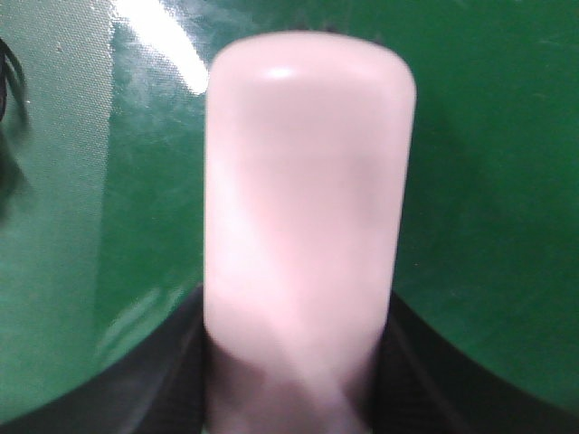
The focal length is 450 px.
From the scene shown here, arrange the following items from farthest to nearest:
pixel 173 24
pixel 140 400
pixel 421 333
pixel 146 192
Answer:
pixel 146 192, pixel 173 24, pixel 421 333, pixel 140 400

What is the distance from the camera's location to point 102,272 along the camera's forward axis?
9.41 inches

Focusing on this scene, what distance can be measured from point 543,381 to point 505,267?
2.92 inches

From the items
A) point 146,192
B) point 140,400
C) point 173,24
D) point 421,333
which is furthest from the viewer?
point 146,192

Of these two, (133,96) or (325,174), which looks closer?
(325,174)

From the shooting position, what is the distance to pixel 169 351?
8.1cm

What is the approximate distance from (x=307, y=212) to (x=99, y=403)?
44 mm

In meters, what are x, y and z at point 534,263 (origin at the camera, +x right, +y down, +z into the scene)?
(0.124, 0.031, 0.229)

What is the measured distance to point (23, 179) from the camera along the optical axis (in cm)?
22.7

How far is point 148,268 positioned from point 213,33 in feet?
0.405

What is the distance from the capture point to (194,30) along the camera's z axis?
0.204m

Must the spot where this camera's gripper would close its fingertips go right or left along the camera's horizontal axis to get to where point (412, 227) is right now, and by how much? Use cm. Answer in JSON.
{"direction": "right", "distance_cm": 6.2}

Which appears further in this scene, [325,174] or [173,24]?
[173,24]

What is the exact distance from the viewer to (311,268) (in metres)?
0.084

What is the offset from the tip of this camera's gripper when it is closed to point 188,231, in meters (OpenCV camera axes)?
(-0.052, -0.015, 0.110)

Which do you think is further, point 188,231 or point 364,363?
point 188,231

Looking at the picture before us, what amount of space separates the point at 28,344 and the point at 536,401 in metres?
0.268

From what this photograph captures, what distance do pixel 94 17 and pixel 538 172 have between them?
0.219 metres

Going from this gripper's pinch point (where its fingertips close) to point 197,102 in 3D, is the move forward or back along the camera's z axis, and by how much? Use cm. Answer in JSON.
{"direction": "forward", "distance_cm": 9.2}

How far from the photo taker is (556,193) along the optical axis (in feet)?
0.714

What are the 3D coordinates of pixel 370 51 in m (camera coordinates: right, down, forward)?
(0.015, -0.027, 0.081)

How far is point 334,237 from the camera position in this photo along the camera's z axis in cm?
8.6

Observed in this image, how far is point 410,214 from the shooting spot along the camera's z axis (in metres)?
0.224

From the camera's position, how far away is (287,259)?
83 mm

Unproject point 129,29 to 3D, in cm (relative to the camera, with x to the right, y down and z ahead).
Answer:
(-7.2, -7.9, 20.4)

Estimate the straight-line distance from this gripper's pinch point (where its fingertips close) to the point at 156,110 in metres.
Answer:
0.135
